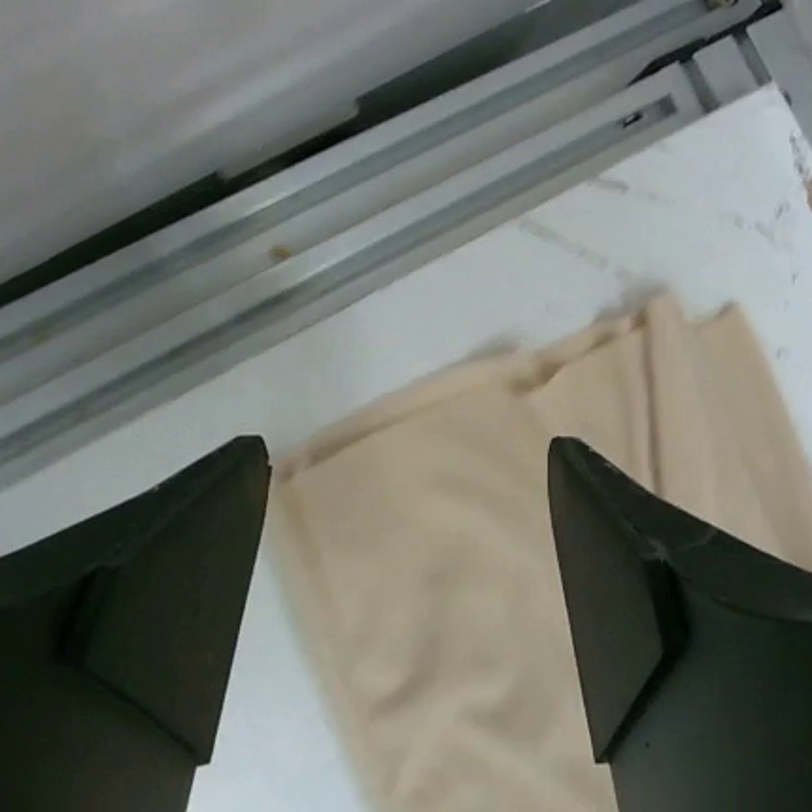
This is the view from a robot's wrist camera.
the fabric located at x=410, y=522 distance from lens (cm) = 27
